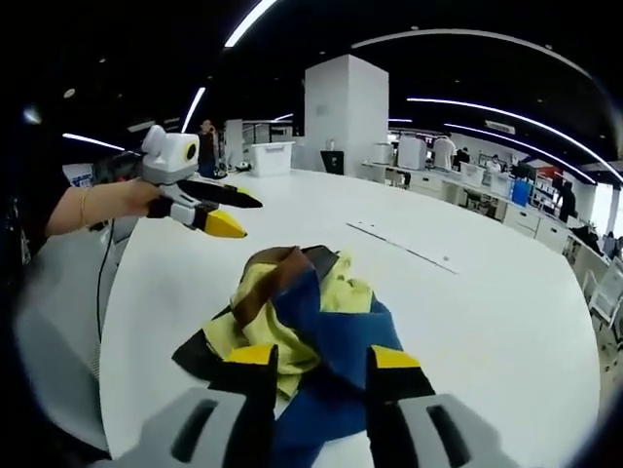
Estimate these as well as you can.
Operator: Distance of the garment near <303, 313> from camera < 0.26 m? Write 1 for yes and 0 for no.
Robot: 1
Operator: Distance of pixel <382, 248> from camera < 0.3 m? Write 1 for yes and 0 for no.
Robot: 0
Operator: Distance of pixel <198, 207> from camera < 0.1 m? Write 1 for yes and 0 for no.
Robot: 0
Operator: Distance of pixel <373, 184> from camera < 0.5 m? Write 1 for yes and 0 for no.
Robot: 0
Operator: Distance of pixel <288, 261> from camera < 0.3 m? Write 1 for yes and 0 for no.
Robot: 1
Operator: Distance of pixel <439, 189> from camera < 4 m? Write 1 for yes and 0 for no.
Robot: 1
